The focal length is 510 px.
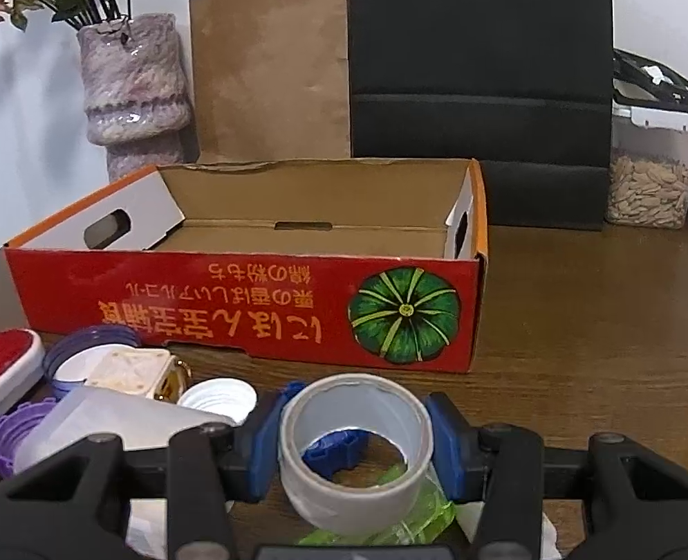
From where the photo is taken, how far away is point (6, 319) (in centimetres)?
37.2

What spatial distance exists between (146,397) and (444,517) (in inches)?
5.30

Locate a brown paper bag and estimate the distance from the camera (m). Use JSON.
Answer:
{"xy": [272, 75], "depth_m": 0.531}

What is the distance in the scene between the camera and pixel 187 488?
7.2 cm

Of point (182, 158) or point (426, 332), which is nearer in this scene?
point (426, 332)

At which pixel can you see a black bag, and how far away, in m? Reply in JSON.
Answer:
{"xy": [480, 59], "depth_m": 0.439}

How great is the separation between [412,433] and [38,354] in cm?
25.6

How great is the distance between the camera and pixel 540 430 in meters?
0.234

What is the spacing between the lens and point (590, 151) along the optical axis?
442mm

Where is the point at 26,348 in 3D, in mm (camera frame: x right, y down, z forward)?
(-199, 42, 276)

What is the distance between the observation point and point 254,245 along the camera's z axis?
1.565 feet

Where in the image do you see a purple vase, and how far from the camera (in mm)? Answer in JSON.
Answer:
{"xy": [133, 88], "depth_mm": 522}

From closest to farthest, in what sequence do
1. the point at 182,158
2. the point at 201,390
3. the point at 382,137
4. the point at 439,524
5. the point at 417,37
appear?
the point at 439,524, the point at 201,390, the point at 417,37, the point at 382,137, the point at 182,158

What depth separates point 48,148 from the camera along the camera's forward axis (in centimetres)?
72.5

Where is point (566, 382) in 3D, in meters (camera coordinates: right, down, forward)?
(0.124, 0.057, 0.265)

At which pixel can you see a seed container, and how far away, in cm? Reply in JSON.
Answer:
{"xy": [652, 170], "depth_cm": 44.3}

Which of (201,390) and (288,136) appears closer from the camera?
(201,390)

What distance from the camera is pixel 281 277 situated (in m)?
0.272

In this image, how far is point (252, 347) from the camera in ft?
0.986

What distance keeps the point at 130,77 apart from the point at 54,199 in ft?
1.184

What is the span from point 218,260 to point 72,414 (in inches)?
4.56
